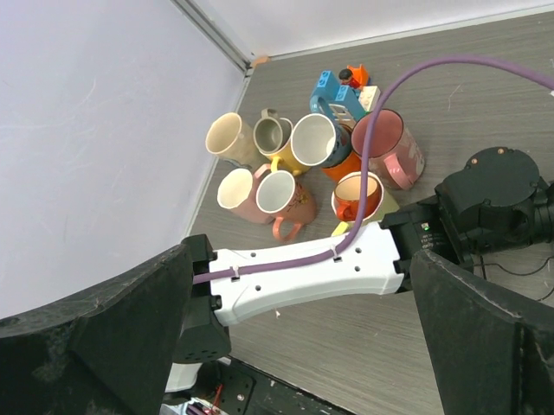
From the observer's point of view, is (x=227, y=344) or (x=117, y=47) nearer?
(x=227, y=344)

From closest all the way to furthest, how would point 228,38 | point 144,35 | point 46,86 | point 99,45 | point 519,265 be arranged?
point 519,265 → point 46,86 → point 99,45 → point 144,35 → point 228,38

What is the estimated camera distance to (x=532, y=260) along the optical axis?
46.8 cm

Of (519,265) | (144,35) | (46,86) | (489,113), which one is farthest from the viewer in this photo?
(144,35)

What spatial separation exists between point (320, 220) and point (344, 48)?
1.373ft

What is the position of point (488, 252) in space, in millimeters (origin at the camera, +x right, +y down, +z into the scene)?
(204, 43, 342)

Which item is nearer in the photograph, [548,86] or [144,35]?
[548,86]

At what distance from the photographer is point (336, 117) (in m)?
0.68

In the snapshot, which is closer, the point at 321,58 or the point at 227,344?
the point at 227,344

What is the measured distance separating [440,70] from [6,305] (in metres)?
0.91

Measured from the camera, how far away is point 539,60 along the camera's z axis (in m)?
0.57

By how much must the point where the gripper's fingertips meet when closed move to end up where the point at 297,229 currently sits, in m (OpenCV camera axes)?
(0.030, 0.021, 0.544)

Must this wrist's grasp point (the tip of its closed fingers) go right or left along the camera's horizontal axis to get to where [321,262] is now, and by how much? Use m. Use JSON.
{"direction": "right", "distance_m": 0.032}

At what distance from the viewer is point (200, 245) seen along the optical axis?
1.168 ft

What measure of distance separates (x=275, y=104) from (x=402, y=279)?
0.67 meters

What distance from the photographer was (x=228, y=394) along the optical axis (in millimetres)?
663

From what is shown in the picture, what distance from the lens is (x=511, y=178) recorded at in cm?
28.0

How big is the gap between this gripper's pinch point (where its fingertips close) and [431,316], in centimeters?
5.3

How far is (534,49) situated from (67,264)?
0.95 m

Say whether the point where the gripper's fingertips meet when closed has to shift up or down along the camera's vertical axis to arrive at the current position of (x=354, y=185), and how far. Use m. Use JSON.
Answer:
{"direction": "up", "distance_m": 0.052}

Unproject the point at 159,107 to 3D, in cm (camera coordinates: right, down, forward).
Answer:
(-27.6, -23.7, 91.6)

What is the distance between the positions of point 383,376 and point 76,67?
798mm

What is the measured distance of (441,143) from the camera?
2.012 ft

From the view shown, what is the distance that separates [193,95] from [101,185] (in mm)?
326

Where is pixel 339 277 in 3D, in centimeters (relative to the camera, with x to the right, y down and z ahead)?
(5.7, 6.4, 33.4)

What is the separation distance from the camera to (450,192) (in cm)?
29.9

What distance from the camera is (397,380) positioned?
1.689 ft
